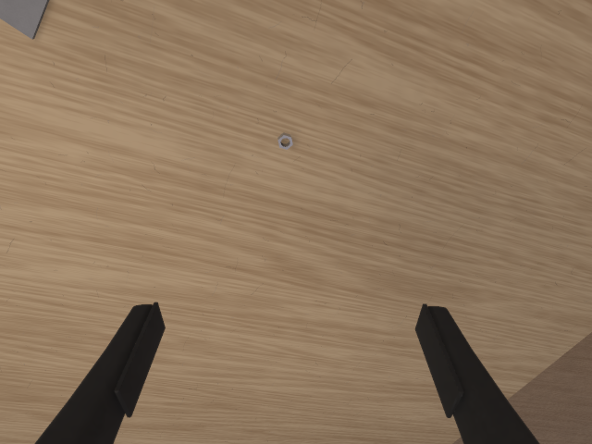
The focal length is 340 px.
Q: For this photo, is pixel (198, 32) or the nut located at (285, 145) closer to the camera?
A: Pixel (198, 32)
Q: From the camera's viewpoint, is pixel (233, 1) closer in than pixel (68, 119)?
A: Yes
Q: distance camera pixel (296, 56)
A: 21.4 cm
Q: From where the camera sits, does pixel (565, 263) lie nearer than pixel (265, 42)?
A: No
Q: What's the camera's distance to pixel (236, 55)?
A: 21.1 cm
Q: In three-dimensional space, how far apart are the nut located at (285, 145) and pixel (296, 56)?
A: 5.7 cm
